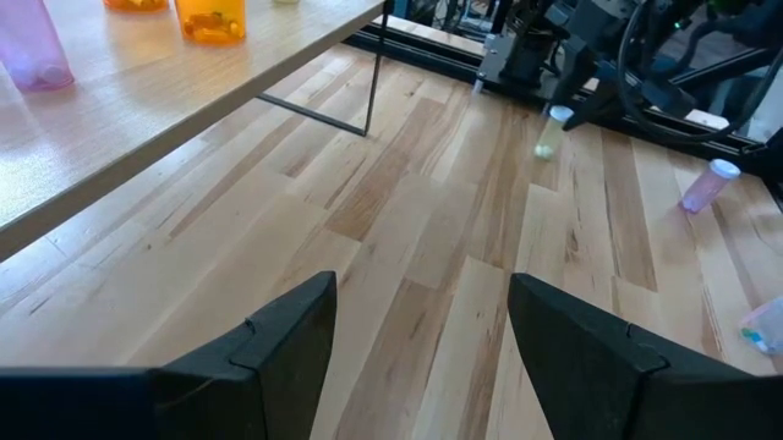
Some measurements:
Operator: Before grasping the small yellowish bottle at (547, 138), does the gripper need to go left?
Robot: no
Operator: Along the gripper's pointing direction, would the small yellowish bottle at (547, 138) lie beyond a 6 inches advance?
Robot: yes
